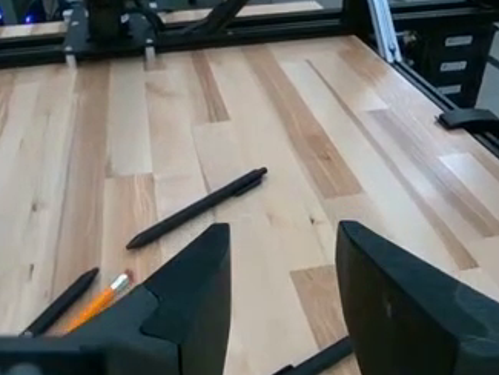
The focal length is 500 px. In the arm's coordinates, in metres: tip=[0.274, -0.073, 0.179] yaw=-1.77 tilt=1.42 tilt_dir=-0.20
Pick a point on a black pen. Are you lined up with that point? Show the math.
Black pen: at (251, 179)
Going straight down, the gripper lands: below the image
Offset right in the image: about -0.005 m
Offset up in the image: about 0.290 m
Image right, in the arm's axes = (cos(yaw), sin(yaw)) = (cos(-1.77), sin(-1.77)) = (-0.198, -0.980)
Image up, in the arm's axes = (-sin(yaw), cos(yaw)) = (0.980, -0.198)
Move = offset right * image right + offset up * image up = -0.005 * (-0.198, -0.980) + 0.290 * (0.980, -0.198) = (0.285, -0.053) m
Target = tip + move = (0.274, -0.073) + (0.285, -0.053) = (0.559, -0.126) m
Distance to move = sqrt(0.285^2 + (-0.053)^2) = 0.290 m
Lined up (within 0.02 m)? 0.290 >= 0.02, so no
